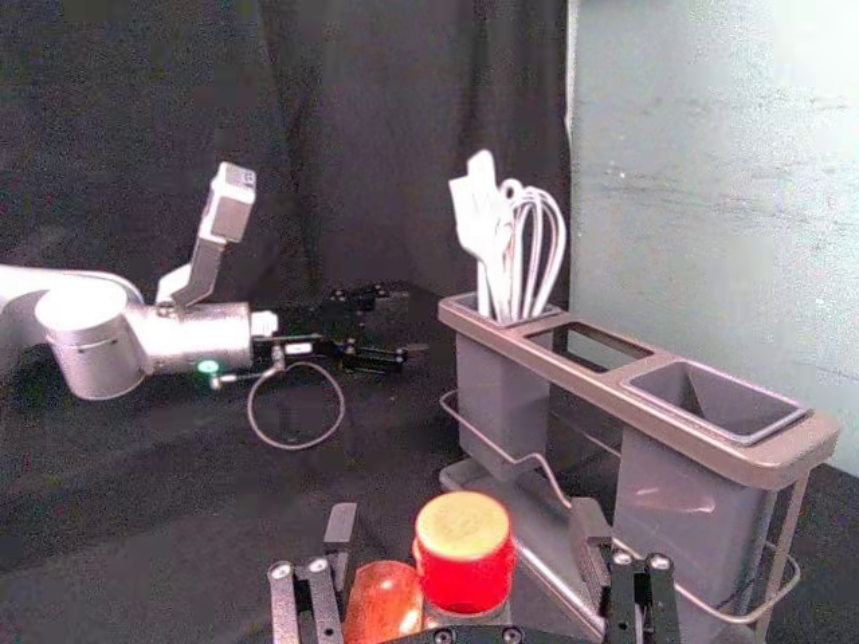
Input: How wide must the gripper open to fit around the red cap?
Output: ~2.9 cm.
